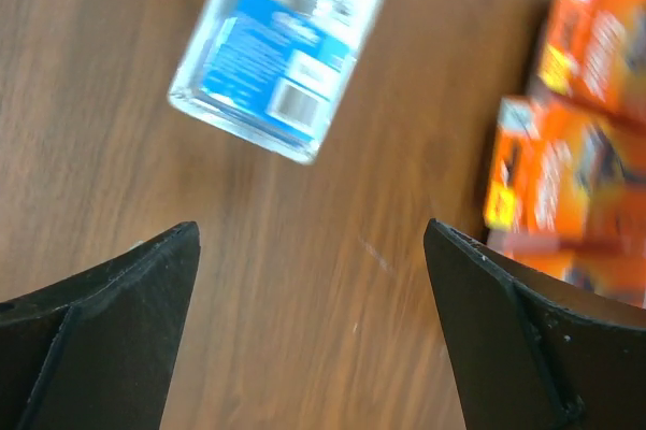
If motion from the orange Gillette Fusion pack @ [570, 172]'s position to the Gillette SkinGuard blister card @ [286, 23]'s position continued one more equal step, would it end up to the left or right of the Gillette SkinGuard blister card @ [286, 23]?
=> Left.
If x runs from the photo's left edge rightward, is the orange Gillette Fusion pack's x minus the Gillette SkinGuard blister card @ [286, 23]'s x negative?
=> No.
